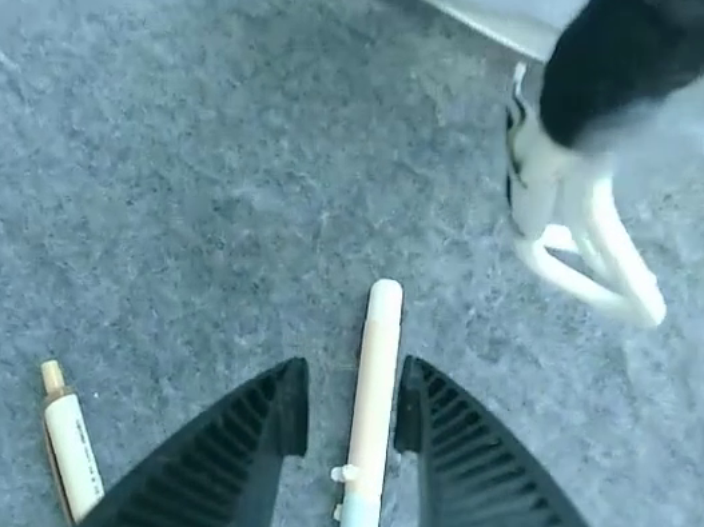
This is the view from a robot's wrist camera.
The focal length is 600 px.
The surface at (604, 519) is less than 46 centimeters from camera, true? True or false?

True

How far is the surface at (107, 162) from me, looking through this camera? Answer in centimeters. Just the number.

21.7

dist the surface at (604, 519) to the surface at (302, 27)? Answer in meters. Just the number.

0.203

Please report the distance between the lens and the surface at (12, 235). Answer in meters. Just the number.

0.212

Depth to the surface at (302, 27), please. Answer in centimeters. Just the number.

22.8

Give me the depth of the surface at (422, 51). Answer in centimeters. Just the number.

22.7

